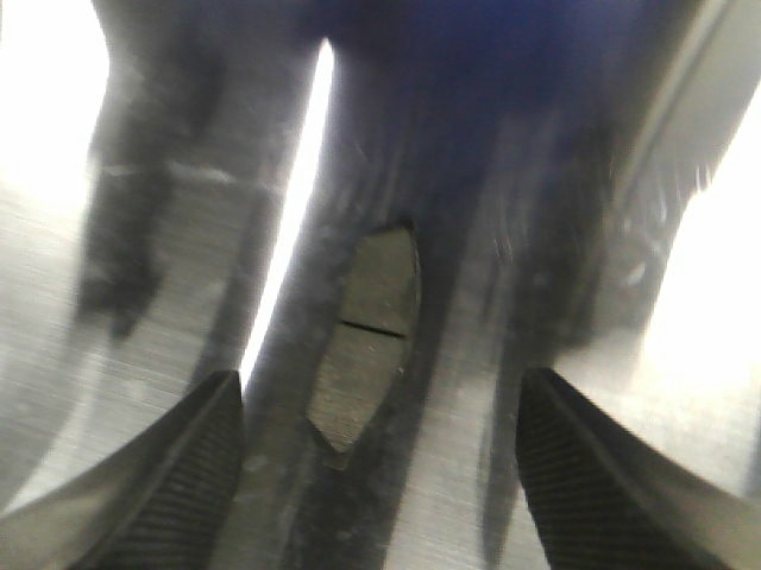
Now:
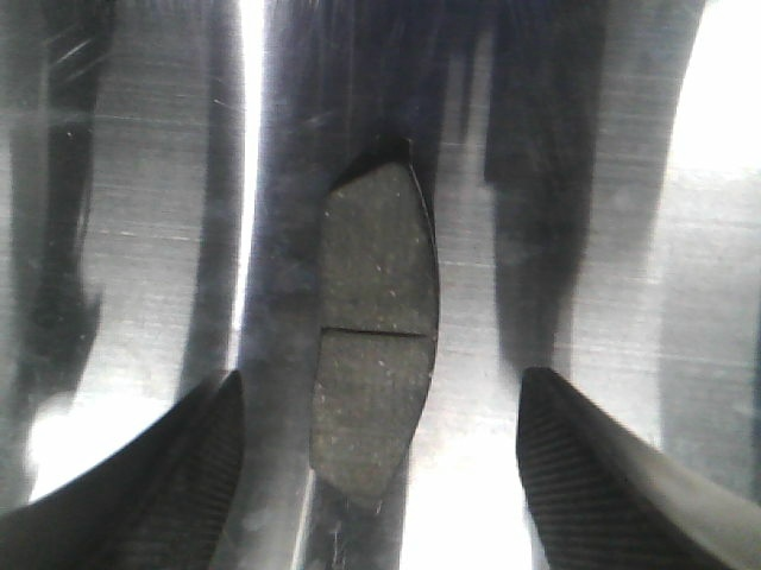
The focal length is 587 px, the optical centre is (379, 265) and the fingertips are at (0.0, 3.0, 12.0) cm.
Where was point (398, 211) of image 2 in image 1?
[401, 256]
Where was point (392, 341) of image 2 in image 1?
[382, 335]
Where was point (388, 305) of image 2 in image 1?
[383, 311]
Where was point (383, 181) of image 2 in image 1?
[396, 238]
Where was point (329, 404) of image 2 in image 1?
[330, 371]
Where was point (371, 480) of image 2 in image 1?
[348, 430]
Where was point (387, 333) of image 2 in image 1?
[379, 329]
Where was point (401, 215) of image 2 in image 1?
[402, 258]
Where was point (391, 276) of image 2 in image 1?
[390, 293]
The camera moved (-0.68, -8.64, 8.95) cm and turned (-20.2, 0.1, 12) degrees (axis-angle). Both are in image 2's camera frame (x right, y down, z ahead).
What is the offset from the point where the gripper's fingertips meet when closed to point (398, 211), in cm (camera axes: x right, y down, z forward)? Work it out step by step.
In image 1: (401, 256)
Lens distortion: small
Corrected for the turn = (401, 256) rotated by (20.2, -0.1, -12) degrees = (376, 36)
Parallax in y = 36 − 211 = -175 px
Pixels from centre = 36 − 265 = -229 px
Depth = (focal length × move down − pixels from centre × move ahead) ÷ parallax = (587 × (-8.64) − (-229) × 8.95) ÷ (-175) = (-5071.68 − (-2049.55)) ÷ (-175) = -3022.13 ÷ (-175) = 17.3 cm
Right of the camera = (x − centre x) × depth ÷ focal length = (398 − 379) × 17.3 ÷ 587 = 0.6 cm
Down from the camera = (y − centre y) × depth ÷ focal length = (211 − 265) × 17.3 ÷ 587 = -1.6 cm
From the fingertips = (right, down, depth) − fingertips = (0.6, -1.6, 17.3) − (0.0, 3.0, 12.0) = (0.6, -4.6, 5.3) cm
Between the fingers? no
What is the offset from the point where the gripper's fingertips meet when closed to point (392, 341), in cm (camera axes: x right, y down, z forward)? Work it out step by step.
In image 1: (382, 335)
Lens distortion: small
Corrected for the turn = (382, 335) rotated by (20.2, -0.1, -12) degrees = (374, 125)
Parallax in y = 125 − 341 = -216 px
Pixels from centre = 125 − 265 = -140 px
Depth = (focal length × move down − pixels from centre × move ahead) ÷ parallax = (587 × (-8.64) − (-140) × 8.95) ÷ (-216) = (-5071.68 − (-1253)) ÷ (-216) = -3818.68 ÷ (-216) = 17.7 cm
Right of the camera = (x − centre x) × depth ÷ focal length = (392 − 379) × 17.7 ÷ 587 = 0.4 cm
Down from the camera = (y − centre y) × depth ÷ focal length = (341 − 265) × 17.7 ÷ 587 = 2.3 cm
From the fingertips = (right, down, depth) − fingertips = (0.4, 2.3, 17.7) − (0.0, 3.0, 12.0) = (0.4, -0.7, 5.7) cm
Between the fingers? no
